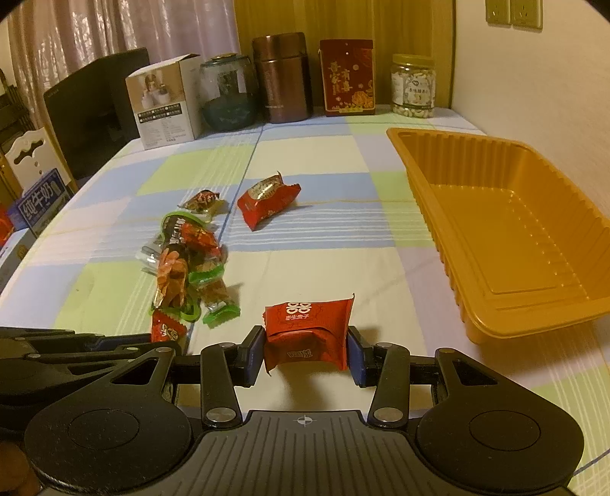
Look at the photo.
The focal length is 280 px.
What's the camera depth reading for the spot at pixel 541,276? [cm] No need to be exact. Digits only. 20
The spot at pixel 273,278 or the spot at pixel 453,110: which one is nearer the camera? spot at pixel 273,278
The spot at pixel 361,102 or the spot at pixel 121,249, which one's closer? spot at pixel 121,249
